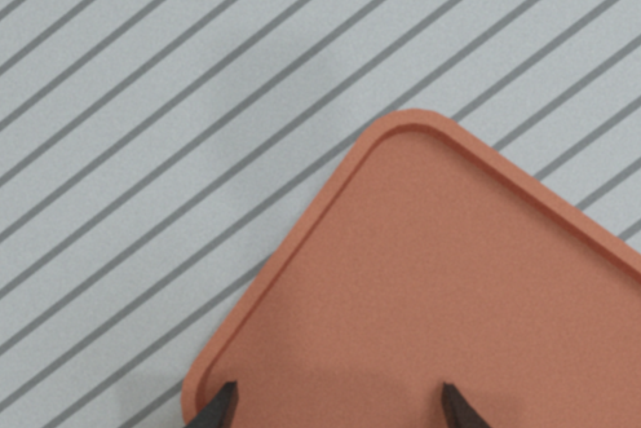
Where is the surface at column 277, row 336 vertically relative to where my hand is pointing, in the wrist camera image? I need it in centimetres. up: 1.2 centimetres
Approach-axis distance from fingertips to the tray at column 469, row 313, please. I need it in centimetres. about 1.3 centimetres
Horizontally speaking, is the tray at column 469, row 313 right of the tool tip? yes
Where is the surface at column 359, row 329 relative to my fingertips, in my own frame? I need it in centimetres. right: 0.7 centimetres, up: 1.5 centimetres, forward: 1.3 centimetres
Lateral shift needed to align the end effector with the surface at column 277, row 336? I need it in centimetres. left: 2.1 centimetres
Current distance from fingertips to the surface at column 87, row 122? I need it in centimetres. about 13.0 centimetres
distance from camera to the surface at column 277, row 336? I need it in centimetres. about 15.8 centimetres
